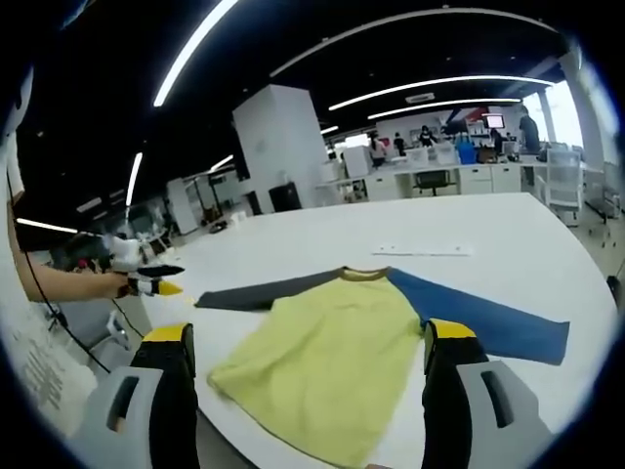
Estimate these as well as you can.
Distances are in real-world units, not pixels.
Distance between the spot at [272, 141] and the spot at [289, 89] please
1.0 m.
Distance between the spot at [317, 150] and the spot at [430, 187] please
2.0 m.
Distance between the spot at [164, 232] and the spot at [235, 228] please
4.6 m.
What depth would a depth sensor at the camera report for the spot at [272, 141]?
3.0 m.
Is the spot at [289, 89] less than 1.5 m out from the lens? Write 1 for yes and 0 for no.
0
